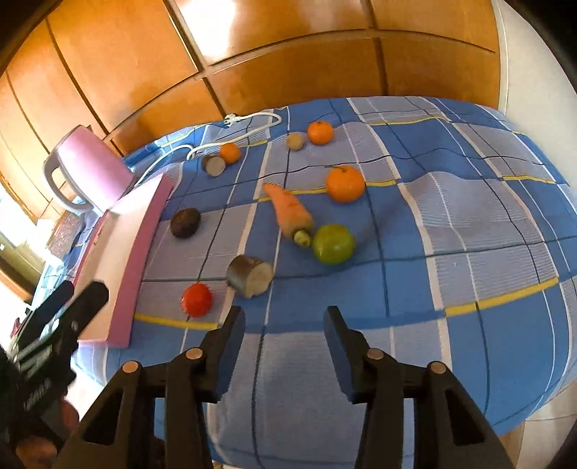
To tow the carrot farther from the red tomato at pixel 196,299, which way should the robot drag it, left or right?
Answer: Right.
Listing them left to right as the camera sees them, which should I name first, the red tomato at pixel 196,299 or the carrot?
Answer: The red tomato.
